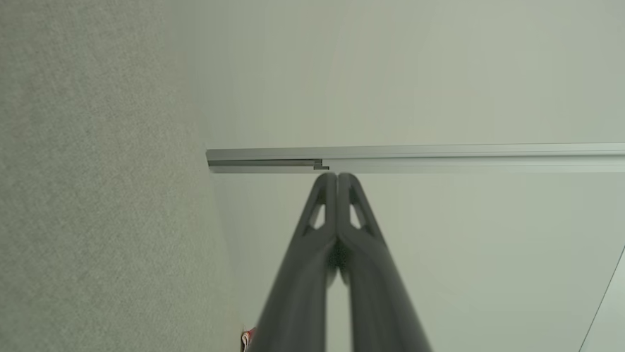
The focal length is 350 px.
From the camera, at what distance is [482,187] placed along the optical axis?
74.0 centimetres

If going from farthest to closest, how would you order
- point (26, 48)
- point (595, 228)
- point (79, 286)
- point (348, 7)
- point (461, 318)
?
point (461, 318)
point (595, 228)
point (348, 7)
point (79, 286)
point (26, 48)

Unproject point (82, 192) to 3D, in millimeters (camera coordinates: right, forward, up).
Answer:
(-139, 222, -10)

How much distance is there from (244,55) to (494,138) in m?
0.528

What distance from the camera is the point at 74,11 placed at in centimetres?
21.5

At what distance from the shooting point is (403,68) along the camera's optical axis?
640mm

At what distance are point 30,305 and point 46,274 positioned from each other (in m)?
0.016

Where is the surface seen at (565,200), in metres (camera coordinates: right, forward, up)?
(0.568, 0.726, -0.057)

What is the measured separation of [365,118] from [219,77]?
0.297 m

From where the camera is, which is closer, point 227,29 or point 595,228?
point 227,29

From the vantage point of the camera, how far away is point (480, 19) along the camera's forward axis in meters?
0.585

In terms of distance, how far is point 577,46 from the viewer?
58.8 cm

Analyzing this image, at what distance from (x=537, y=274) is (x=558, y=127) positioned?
1.288ft

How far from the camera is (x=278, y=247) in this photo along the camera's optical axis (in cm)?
85.5

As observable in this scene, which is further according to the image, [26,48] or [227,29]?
[227,29]

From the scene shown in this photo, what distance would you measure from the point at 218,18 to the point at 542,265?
922 mm

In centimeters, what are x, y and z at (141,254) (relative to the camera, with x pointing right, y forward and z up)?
(-13.1, 28.2, -6.0)

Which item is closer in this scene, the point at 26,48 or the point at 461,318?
the point at 26,48

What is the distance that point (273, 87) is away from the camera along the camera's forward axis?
0.682 metres

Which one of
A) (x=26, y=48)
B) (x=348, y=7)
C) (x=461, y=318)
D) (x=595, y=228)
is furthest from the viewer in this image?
(x=461, y=318)

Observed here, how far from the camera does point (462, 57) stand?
2.034 ft

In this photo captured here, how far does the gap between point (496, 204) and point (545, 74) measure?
0.301 metres

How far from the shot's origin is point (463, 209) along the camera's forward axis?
2.544 feet
